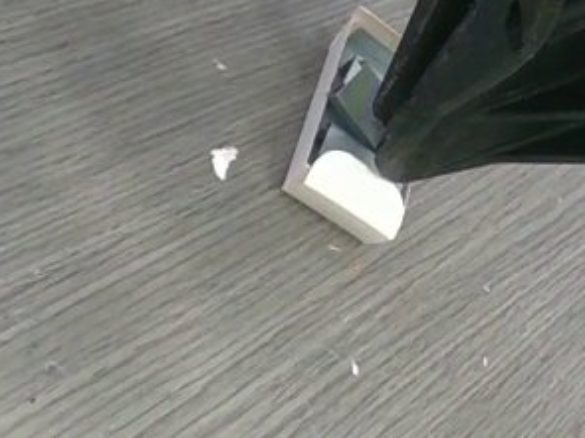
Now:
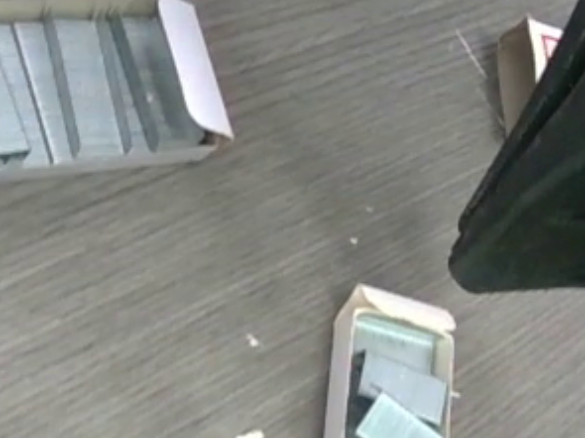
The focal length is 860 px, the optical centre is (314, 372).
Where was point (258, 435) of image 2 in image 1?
[233, 150]
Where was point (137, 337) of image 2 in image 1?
[110, 44]
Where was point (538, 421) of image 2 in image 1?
[486, 178]
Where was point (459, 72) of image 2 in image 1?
out of view
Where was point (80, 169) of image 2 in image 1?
out of view
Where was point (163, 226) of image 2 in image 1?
out of view
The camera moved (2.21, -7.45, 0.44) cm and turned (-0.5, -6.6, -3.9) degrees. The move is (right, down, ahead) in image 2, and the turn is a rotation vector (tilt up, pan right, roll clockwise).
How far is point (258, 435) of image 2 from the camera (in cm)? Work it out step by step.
Match in image 1: (233, 150)
Lens distortion: small
Corrected for the turn = (233, 150) rotated by (0.5, 6.6, 3.9) degrees = (348, 141)
Shift in y = 141 − 435 = -294 px
Pixels from centre = 141 − 372 = -231 px
Depth = (focal length × move down − pixels from centre × move ahead) / shift = (860 × (-7.45) − (-231) × 0.44) / (-294) = (-6407 − (-101.64)) / (-294) = -6305.36 / (-294) = 21.4 cm
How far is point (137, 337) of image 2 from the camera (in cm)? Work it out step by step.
Match in image 1: (110, 44)
Lens distortion: small
Corrected for the turn = (110, 44) rotated by (0.5, 6.6, 3.9) degrees = (234, 32)
Shift in y = 32 − 337 = -305 px
Pixels from centre = 32 − 372 = -340 px
Depth = (focal length × move down − pixels from centre × move ahead) / shift = (860 × (-7.45) − (-340) × 0.44) / (-305) = (-6407 − (-149.6)) / (-305) = -6257.4 / (-305) = 20.5 cm
